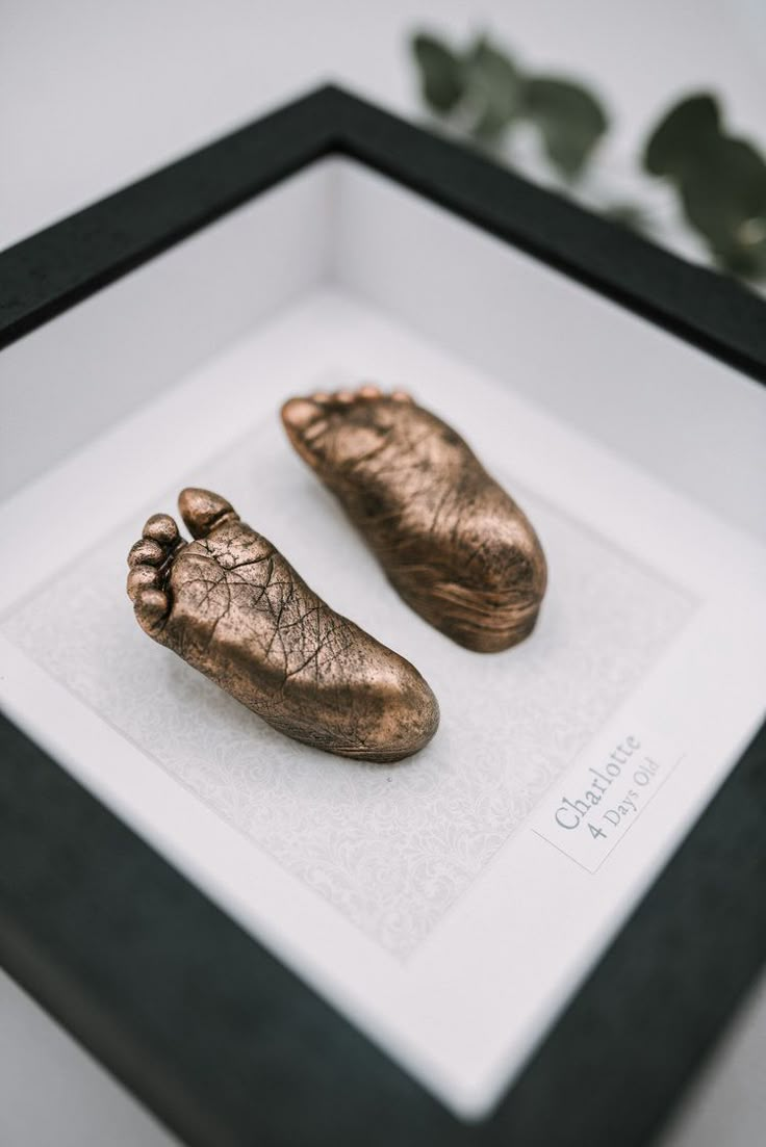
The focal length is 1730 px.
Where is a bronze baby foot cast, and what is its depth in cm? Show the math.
Pixel: (273, 635)
Edges: (144, 535), (419, 748)
Apparent size = sqrt((419 - 144)^2 + (748 - 535)^2) = 348 px
Real size: about 7.6 cm
Distance from the camera = focal length * real size / apparent size = 1730 * 7.6 / 348 = 37.8 cm
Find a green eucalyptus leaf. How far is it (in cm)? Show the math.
Pixel: (491, 89)
Edges: (485, 36), (496, 141)
Apparent size = sqrt((496 - 485)^2 + (141 - 36)^2) = 106 px
Real size: about 3.1 cm
Distance from the camera = focal length * real size / apparent size = 1730 * 3.1 / 106 = 50.6 cm
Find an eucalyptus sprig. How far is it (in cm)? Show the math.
Pixel: (509, 101)
Edges: (414, 57), (598, 140)
Apparent size = sqrt((598 - 414)^2 + (140 - 57)^2) = 202 px
Real size: about 6.0 cm
Distance from the camera = focal length * real size / apparent size = 1730 * 6.0 / 202 = 51.4 cm
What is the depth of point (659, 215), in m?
0.539
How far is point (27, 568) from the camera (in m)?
0.410
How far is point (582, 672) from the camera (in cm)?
40.7
